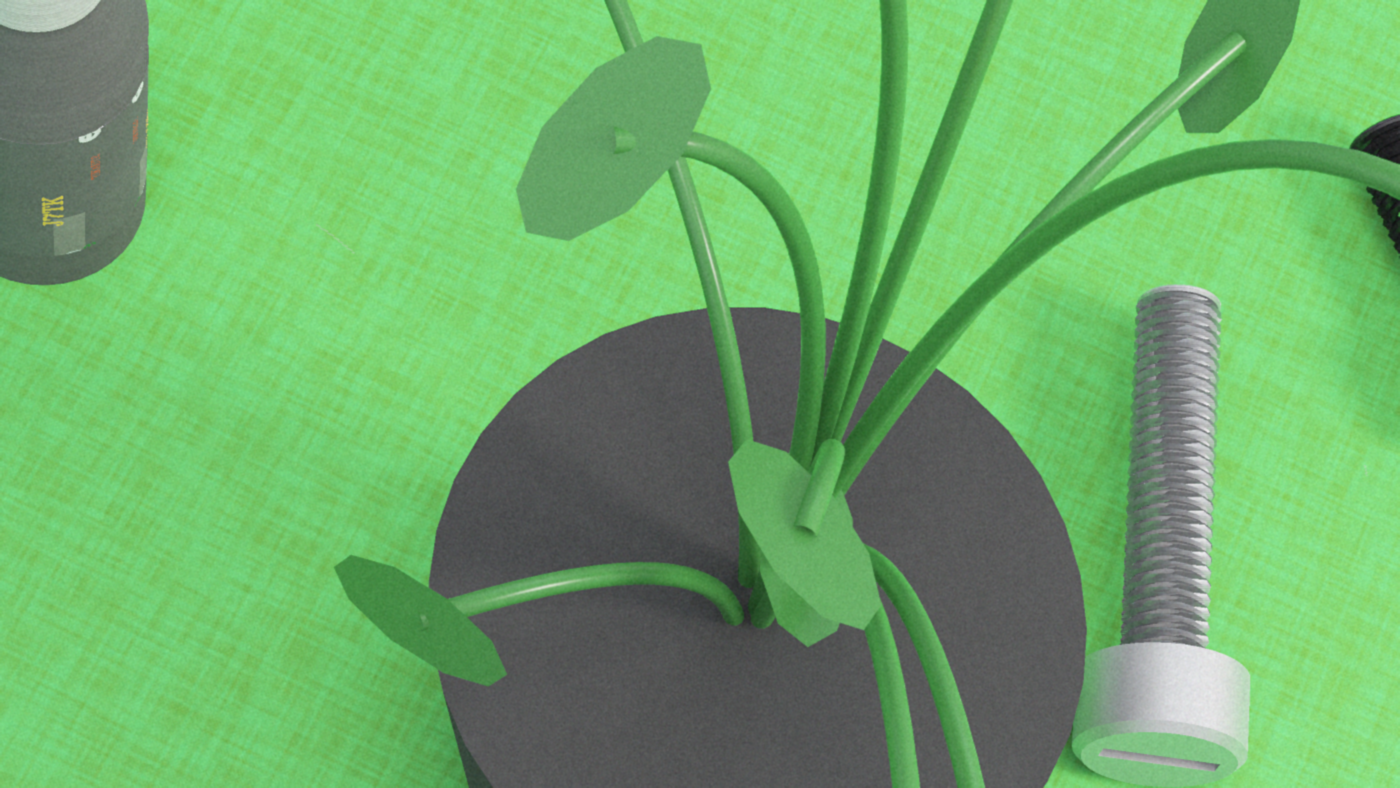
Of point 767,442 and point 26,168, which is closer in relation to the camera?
point 767,442

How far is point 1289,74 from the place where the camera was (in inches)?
36.40

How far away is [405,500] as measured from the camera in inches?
33.31

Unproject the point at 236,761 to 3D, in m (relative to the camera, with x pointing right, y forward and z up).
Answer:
(-0.099, 0.816, -0.079)

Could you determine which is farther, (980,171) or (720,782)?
(980,171)

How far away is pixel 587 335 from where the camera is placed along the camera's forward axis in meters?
0.869

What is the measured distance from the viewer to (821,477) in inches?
23.05

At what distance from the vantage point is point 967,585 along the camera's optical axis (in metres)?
0.731

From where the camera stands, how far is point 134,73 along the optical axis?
793 millimetres

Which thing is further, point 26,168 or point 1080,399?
point 1080,399

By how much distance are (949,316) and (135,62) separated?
261 mm

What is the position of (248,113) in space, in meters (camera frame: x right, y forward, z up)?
(-0.105, 0.881, 0.065)

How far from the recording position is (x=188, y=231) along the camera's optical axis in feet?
2.841

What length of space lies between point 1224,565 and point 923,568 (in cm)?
15.6

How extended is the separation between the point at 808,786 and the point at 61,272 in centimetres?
23.8

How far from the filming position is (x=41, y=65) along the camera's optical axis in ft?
2.545

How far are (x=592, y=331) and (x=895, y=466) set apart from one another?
0.147 metres
